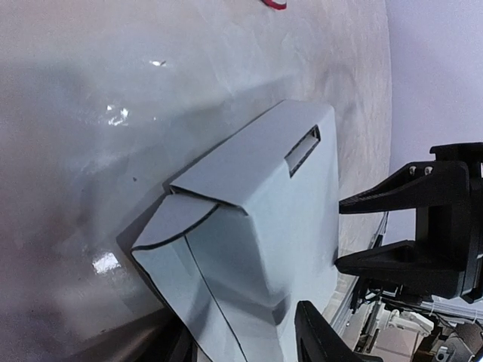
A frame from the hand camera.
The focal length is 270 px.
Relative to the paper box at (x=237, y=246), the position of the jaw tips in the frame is lower.
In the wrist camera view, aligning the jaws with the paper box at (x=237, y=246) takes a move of 0.3 cm to the left and 3.8 cm up.
